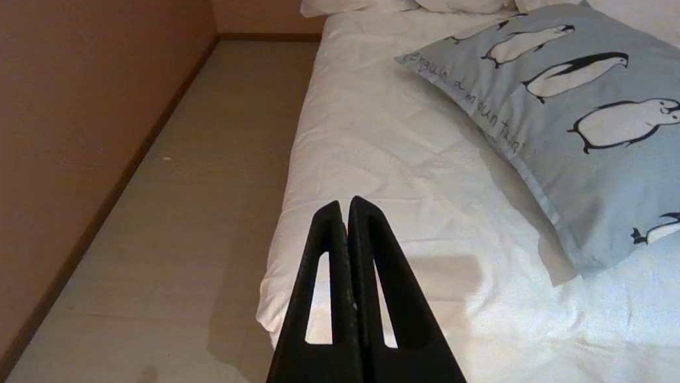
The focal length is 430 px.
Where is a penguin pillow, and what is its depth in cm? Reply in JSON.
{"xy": [596, 161], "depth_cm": 48.9}
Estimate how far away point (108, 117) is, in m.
1.38
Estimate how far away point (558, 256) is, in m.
0.52
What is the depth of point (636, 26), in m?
0.87
